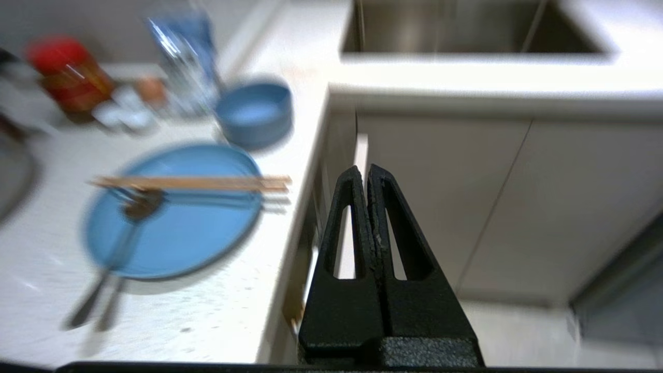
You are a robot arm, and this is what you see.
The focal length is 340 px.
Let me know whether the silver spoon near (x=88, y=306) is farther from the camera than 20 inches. no
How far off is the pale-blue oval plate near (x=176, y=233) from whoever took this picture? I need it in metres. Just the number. 0.392
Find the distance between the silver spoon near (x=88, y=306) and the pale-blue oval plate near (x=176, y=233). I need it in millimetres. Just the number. 109
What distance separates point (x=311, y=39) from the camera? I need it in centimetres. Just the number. 74.3
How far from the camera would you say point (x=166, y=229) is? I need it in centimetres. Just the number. 39.8
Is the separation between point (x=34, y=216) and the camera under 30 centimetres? no
